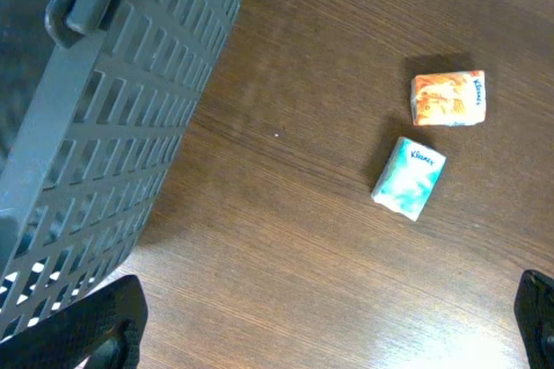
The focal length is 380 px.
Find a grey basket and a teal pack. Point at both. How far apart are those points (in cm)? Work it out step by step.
Grey basket: pixel (66, 207), depth: about 21.4 cm
Teal pack: pixel (410, 173), depth: about 39.2 cm
Offset across the image: about 23.4 cm
Depth offset = 39.2 - 21.4 = 17.8 cm
Distance = sqrt(offset across the image^2 + depth offset^2) = sqrt(23.4^2 + 17.8^2) = 29.4 cm
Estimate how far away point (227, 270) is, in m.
0.421
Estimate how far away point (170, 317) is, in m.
0.422
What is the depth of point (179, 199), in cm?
41.7
